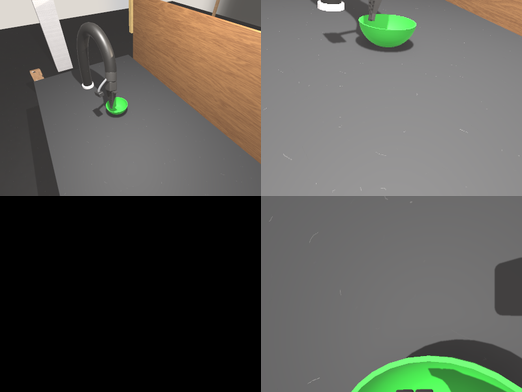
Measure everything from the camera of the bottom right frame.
<question>Please report the distance between the lens and point 461,196. In centimetres, please. A rough figure will do. Spell it out.</question>
<answer>seventeen centimetres</answer>
<question>Estimate, in the real 3D scene, the distance from point 461,196 to point 504,261. In centimetres, please. A rough figure will do. Spell it out.</question>
<answer>six centimetres</answer>
<question>Depth to point 340,353, please. In centimetres, please. A rough figure will do. Spell it out.</question>
<answer>twenty centimetres</answer>
<question>What's the distance between point 462,391 and point 369,311? In centimetres, please. A rough figure will do. Spell it out.</question>
<answer>ten centimetres</answer>
<question>How far is point 352,200 located from point 496,345? In centimetres, please. A rough figure will do. Spell it out.</question>
<answer>seventeen centimetres</answer>
